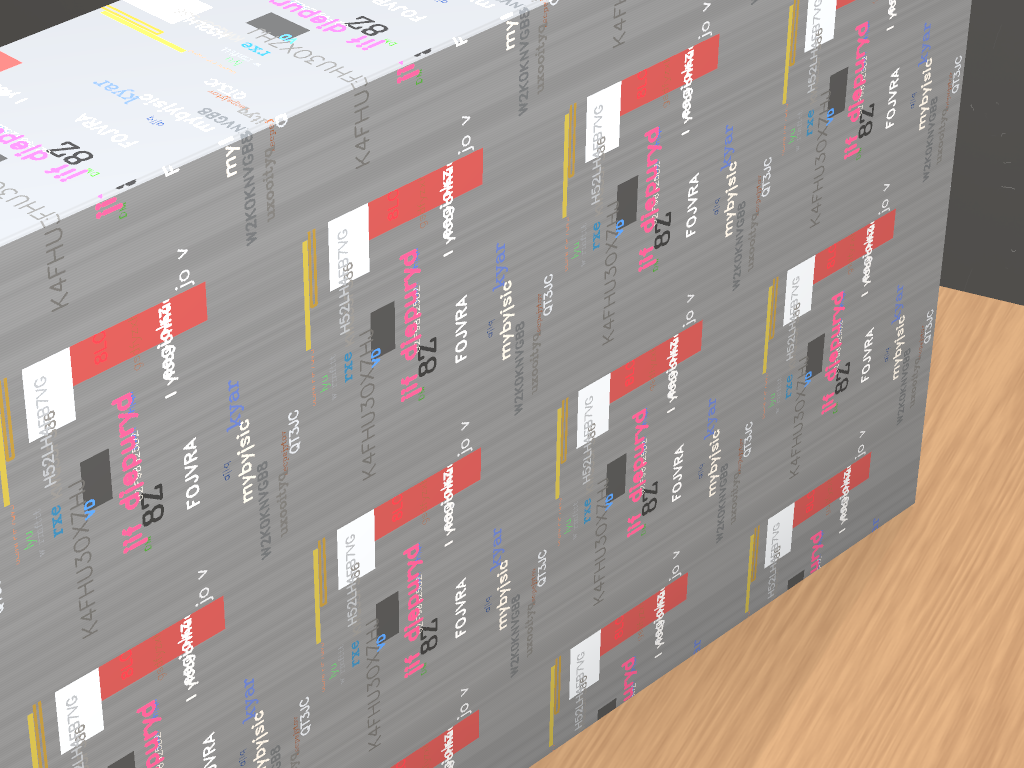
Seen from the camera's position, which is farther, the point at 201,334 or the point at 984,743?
the point at 984,743

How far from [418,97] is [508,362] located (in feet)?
0.237

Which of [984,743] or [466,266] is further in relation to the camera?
[984,743]

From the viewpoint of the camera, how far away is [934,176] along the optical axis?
645mm

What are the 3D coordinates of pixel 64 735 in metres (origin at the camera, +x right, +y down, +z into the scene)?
(-0.080, 0.063, 0.497)

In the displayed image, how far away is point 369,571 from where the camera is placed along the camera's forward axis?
0.544 meters

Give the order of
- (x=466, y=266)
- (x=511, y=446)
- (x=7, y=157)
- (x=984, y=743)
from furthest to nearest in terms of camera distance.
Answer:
(x=984, y=743) → (x=511, y=446) → (x=466, y=266) → (x=7, y=157)

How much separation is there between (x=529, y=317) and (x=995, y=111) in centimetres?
52.5

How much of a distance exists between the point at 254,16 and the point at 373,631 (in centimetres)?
12.7

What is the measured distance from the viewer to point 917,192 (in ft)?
2.106

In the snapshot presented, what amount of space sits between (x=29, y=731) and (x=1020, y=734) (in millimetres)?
246

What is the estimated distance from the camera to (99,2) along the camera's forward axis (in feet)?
3.912

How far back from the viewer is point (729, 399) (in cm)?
61.7

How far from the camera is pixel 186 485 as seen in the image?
49.4 cm

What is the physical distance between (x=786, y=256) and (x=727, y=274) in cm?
2.1

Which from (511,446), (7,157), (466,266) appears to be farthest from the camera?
(511,446)

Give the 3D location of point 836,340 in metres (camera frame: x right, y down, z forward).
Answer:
(0.075, -0.010, 0.642)

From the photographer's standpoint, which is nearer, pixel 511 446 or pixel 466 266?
pixel 466 266

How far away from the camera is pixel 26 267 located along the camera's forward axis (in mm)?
444

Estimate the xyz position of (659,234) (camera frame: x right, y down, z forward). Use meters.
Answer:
(0.030, -0.031, 0.572)

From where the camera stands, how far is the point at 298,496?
519mm

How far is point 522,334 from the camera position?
21.66 inches

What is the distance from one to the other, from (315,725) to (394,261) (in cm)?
10.0
